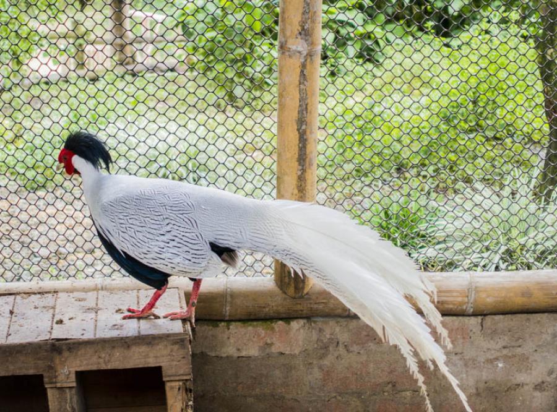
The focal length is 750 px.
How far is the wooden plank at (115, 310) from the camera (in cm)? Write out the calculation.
Edges: (117, 290), (117, 337)
Physical size ≈ 15.3 cm
Apparent size = 337 − 290 = 47 px
Depth = focal length × physical size ÷ apparent size = 750 × 15.3 ÷ 47 = 244.1 cm
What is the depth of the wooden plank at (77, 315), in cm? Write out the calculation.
Edges: (74, 292), (74, 339)
Physical size ≈ 15.3 cm
Apparent size = 339 − 292 = 47 px
Depth = focal length × physical size ÷ apparent size = 750 × 15.3 ÷ 47 = 244.1 cm
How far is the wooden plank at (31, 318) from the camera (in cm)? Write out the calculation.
Edges: (31, 294), (31, 342)
Physical size ≈ 15.5 cm
Apparent size = 342 − 294 = 48 px
Depth = focal length × physical size ÷ apparent size = 750 × 15.5 ÷ 48 = 242.2 cm
